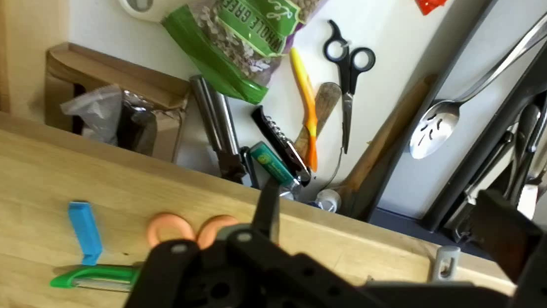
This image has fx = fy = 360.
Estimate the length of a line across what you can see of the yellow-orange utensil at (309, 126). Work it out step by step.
True size ≈ 15.4 cm
Edges: (299, 56), (316, 171)
Apparent size = √((316 − 299)² + (171 − 56)²) = 116 px
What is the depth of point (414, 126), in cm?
42.3
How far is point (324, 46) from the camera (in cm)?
41.9
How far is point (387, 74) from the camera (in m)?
0.43
